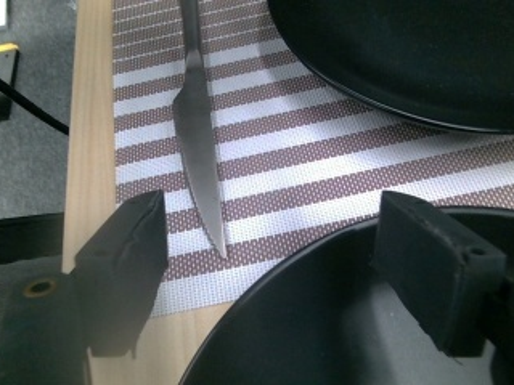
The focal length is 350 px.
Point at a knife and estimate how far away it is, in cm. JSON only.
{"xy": [191, 108], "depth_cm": 19.6}
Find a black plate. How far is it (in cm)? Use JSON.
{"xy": [468, 64], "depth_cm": 18.4}
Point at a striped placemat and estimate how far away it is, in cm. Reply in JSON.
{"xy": [317, 151], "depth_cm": 18.0}
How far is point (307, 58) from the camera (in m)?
0.171
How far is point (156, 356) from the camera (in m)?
0.147
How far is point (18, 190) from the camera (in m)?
0.987
